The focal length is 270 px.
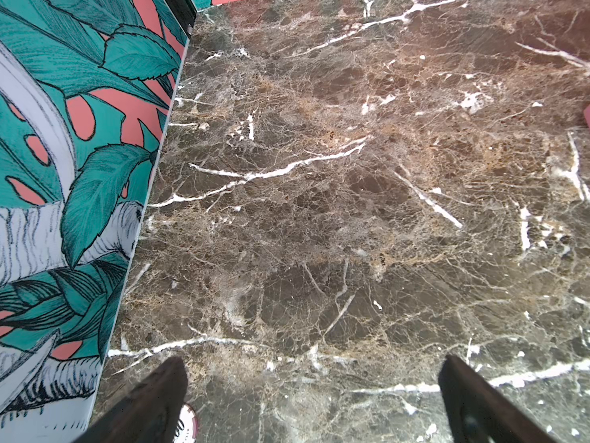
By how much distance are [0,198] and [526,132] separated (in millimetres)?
510

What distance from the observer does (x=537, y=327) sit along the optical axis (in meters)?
0.21

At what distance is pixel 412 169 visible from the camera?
28.3 cm

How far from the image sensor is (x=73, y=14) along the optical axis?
32.7 centimetres

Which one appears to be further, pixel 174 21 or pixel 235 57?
pixel 174 21

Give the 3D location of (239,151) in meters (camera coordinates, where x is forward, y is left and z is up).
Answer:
(0.350, 0.070, 0.084)

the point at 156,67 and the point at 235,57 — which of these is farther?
the point at 156,67

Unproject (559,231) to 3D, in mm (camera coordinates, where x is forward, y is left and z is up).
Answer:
(228, -240, -9)

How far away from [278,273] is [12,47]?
32.6 cm

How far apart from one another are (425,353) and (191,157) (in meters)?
0.34

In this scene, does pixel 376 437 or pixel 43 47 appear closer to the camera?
pixel 376 437

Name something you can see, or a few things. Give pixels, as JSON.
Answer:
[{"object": "poker chip", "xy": [182, 432]}]

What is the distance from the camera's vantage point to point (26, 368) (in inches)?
10.86

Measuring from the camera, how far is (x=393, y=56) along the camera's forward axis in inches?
13.30

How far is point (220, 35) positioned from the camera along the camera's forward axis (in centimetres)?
43.7

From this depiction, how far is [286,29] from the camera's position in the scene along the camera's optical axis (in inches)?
15.92

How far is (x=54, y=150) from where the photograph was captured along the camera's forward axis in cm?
30.1

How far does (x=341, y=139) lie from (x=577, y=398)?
297mm
